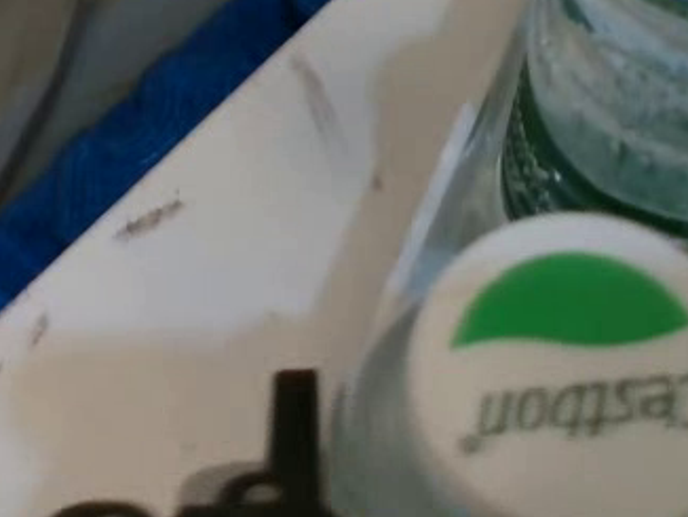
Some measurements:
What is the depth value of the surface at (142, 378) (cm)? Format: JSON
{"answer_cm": 31.6}

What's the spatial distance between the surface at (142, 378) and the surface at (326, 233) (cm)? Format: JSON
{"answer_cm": 5.9}

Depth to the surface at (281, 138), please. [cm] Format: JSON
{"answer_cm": 33.5}

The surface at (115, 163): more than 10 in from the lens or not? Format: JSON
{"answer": true}

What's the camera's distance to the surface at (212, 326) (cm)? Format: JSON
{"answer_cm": 32.0}

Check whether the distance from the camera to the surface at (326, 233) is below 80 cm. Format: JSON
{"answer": true}

